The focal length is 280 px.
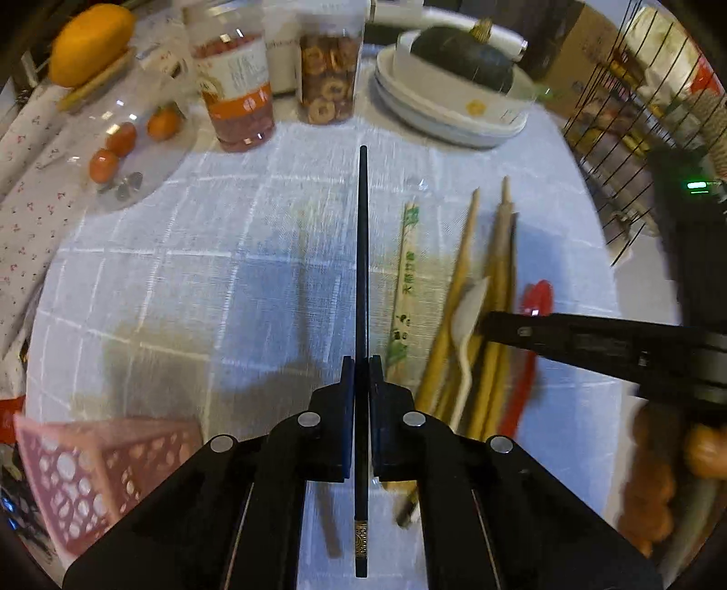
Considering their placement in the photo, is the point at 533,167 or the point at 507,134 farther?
the point at 533,167

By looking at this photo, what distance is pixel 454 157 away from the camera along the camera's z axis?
0.764ft

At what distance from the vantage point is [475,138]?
216mm

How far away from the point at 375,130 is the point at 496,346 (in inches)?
8.49

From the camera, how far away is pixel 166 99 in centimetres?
17.1

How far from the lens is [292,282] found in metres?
0.178

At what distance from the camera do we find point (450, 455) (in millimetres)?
61

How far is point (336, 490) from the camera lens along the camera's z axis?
0.462 feet

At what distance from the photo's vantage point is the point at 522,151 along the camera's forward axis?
25.5 centimetres

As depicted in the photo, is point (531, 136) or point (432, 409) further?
point (531, 136)

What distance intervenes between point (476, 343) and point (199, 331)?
7.15 inches

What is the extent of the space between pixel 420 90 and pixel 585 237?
0.227 m

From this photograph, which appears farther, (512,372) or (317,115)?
(317,115)

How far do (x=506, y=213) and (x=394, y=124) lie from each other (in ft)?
0.454

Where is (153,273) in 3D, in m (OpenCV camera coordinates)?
(-0.158, -0.018, 0.167)

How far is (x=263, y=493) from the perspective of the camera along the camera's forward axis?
46 mm

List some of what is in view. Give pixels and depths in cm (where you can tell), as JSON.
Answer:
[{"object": "pink perforated basket", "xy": [91, 466]}, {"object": "wire rack", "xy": [635, 137]}, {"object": "dark squash", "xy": [462, 55]}, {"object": "white spoon", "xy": [468, 312], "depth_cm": 17.2}, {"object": "black chopstick", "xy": [362, 253]}, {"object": "red spoon", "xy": [537, 300], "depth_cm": 18.6}]

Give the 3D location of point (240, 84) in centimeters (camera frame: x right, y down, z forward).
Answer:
(-9.0, -15.5, 14.4)
